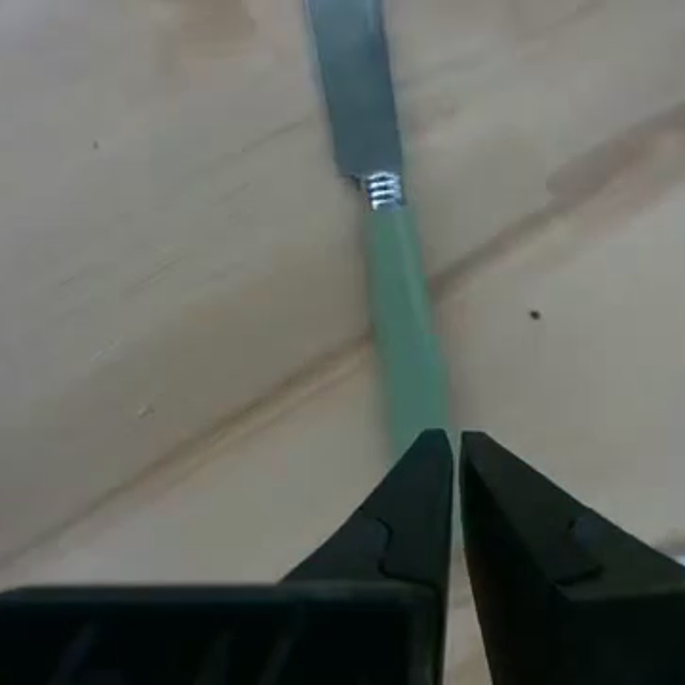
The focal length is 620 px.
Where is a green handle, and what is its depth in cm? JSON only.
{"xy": [408, 349], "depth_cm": 17.2}
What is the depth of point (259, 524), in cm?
17.8
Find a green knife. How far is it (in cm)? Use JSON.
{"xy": [362, 69], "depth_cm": 16.6}
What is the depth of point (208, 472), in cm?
17.5
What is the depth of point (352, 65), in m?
0.165
